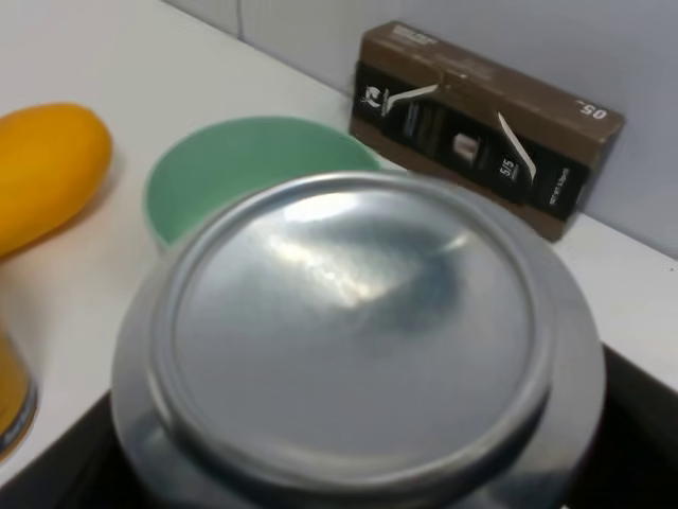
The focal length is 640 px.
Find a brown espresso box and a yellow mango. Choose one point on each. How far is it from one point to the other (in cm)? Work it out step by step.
Brown espresso box: at (458, 117), depth: about 33.0 cm
Yellow mango: at (55, 145), depth: about 30.6 cm
Difference across the image: about 19.7 cm
Depth difference = 33.0 - 30.6 = 2.4 cm
Straight-line distance = sqrt(difference across the image^2 + depth difference^2) = sqrt(19.7^2 + 2.4^2) = 19.8 cm
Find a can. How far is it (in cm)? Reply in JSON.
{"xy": [17, 386], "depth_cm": 24.5}
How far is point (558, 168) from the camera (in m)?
0.31
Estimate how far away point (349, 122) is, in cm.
40.8
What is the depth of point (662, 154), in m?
0.29
